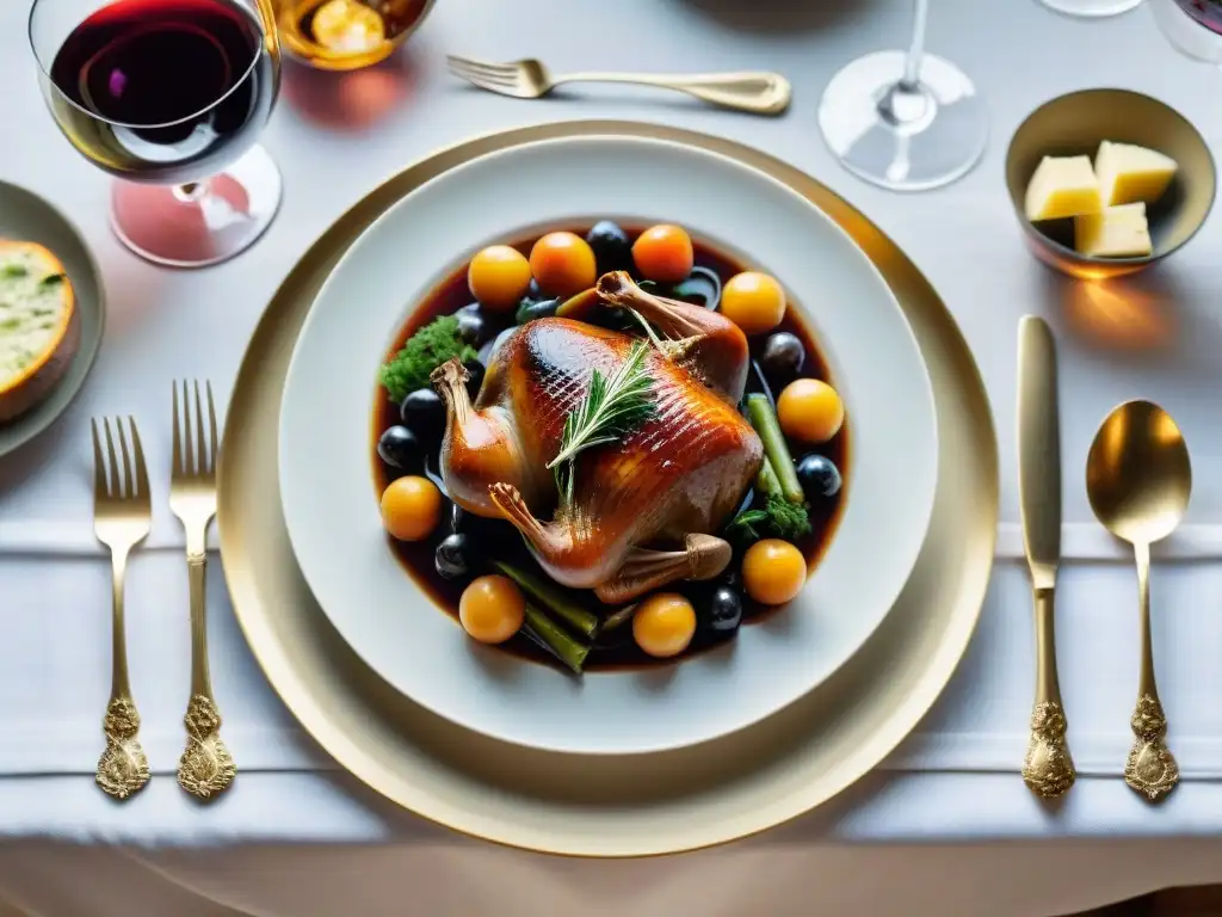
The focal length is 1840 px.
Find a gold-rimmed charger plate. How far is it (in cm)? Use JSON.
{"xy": [653, 781], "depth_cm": 76.4}
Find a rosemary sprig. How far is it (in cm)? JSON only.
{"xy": [604, 414], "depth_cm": 76.5}
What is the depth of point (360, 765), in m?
0.761
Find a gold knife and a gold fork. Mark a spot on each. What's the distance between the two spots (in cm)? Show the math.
Gold knife: pixel (1040, 543), depth ≈ 80.7 cm
Gold fork: pixel (196, 521), depth ≈ 81.1 cm
Gap in the image plane ≈ 37.1 cm
Depth gap = 81.1 − 80.7 = 0.4 cm
Distance = √(gap in the image plane² + depth gap²) = √(37.1² + 0.4²) = 37.1 cm
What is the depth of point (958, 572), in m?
0.795
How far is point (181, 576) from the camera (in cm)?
81.1
